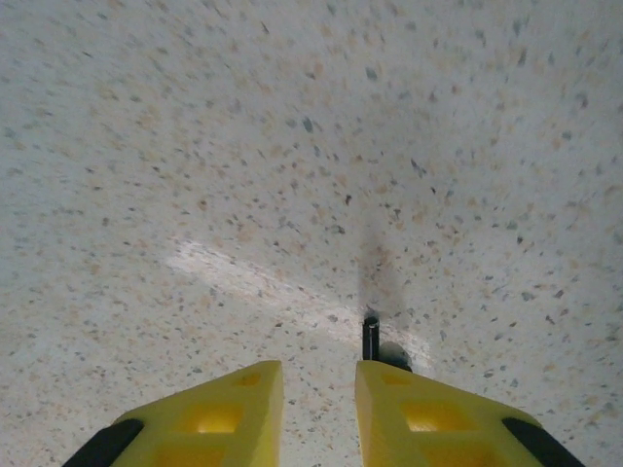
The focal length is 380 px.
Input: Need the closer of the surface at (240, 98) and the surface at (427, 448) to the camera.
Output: surface at (427, 448)
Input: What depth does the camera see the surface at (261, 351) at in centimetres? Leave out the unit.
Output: 16
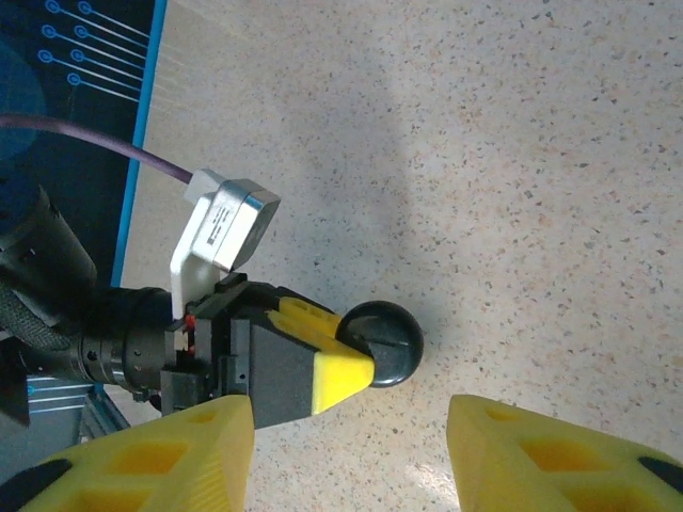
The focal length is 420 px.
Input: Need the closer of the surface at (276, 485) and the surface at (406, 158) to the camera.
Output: surface at (406, 158)
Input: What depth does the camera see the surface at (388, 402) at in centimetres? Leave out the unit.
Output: 27
